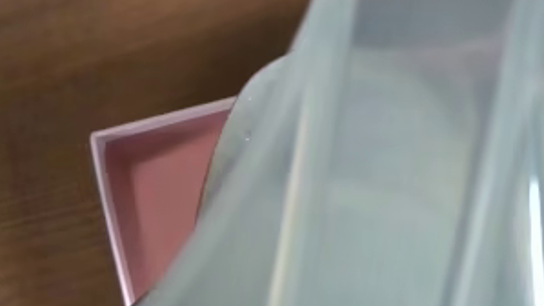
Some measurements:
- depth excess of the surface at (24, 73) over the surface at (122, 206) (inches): 3.3
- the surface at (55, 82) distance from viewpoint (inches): 12.4
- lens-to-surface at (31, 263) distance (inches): 11.9
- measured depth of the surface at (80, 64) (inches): 12.5
